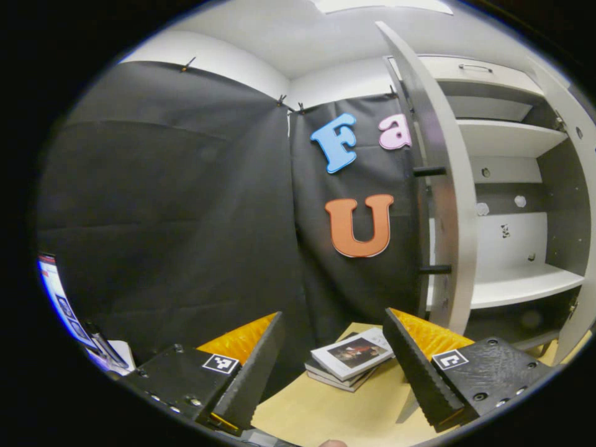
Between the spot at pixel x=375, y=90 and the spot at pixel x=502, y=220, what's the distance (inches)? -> 40.6 in
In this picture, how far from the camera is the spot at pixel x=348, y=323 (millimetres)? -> 914 mm
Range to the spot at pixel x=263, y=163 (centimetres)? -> 88.3 cm
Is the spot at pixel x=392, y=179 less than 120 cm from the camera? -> yes
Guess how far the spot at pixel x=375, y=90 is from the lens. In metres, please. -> 0.849 m
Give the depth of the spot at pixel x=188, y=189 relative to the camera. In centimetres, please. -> 65.0 cm
